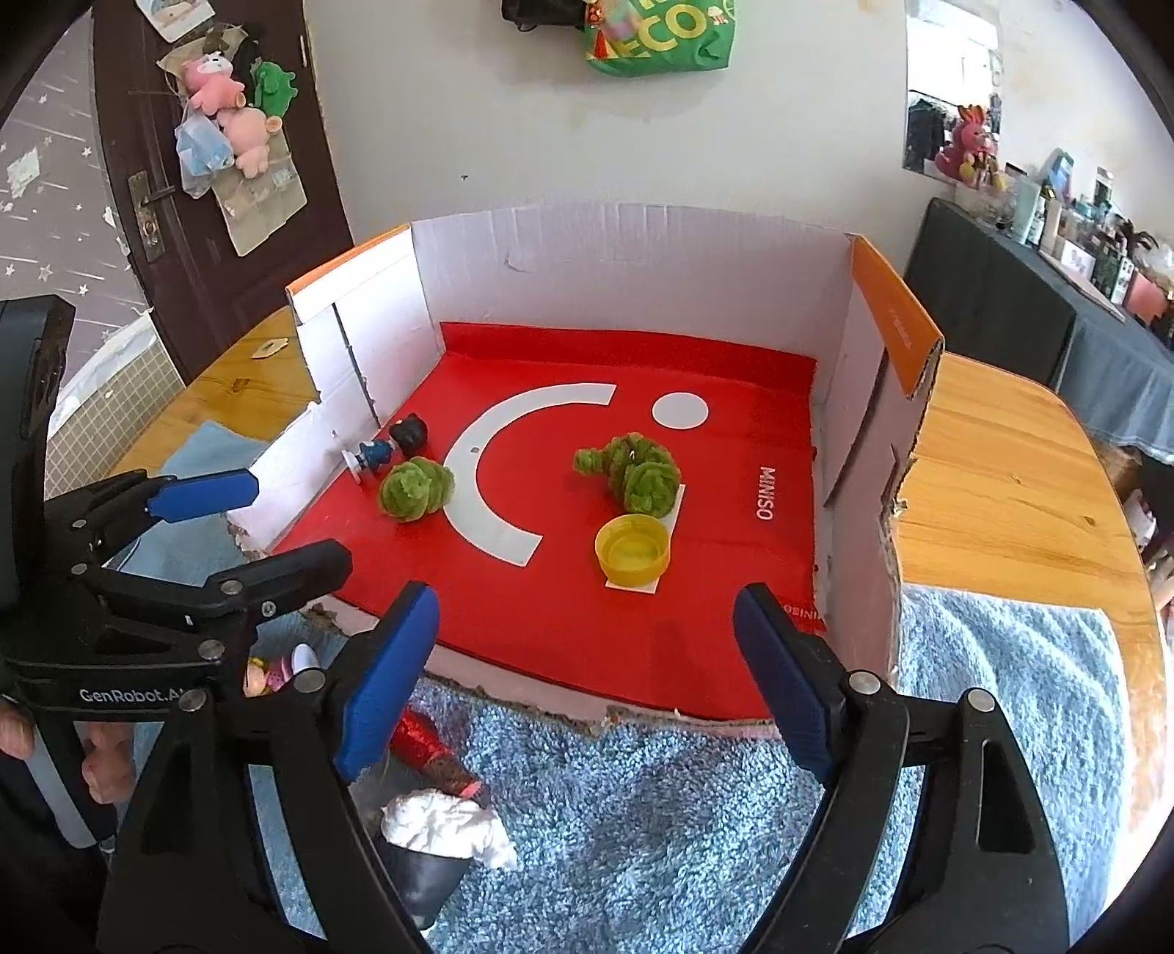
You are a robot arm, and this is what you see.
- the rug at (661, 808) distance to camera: 118 millimetres.
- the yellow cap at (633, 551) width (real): 31 millimetres.
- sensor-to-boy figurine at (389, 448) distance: 241 millimetres.
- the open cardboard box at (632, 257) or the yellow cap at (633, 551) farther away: The open cardboard box.
